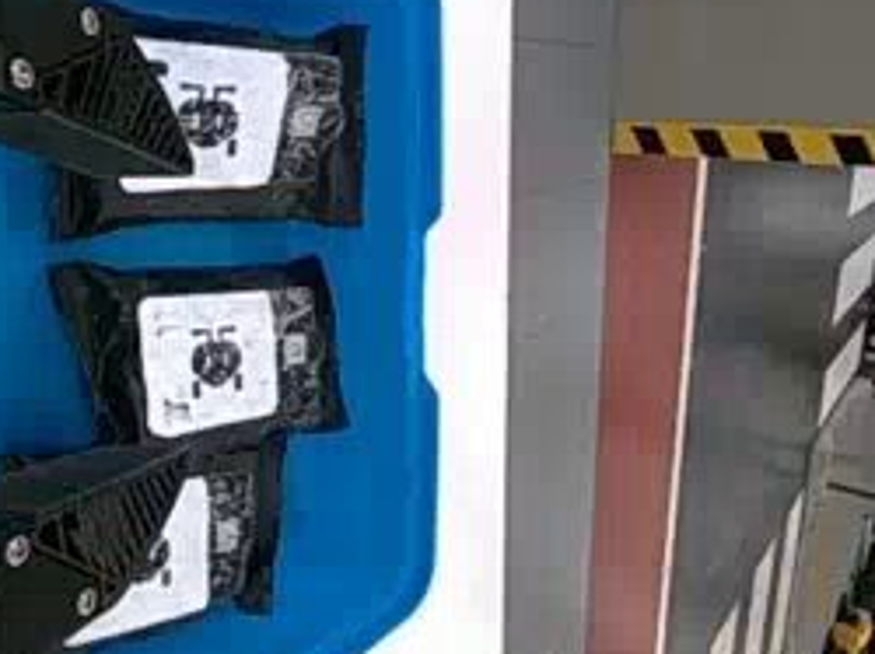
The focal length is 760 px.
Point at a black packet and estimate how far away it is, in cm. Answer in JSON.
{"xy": [264, 89], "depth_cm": 30.2}
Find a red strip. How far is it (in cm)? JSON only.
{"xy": [656, 183], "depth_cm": 281.4}
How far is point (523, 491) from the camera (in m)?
2.27
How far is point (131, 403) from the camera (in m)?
0.29
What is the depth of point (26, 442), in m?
0.29
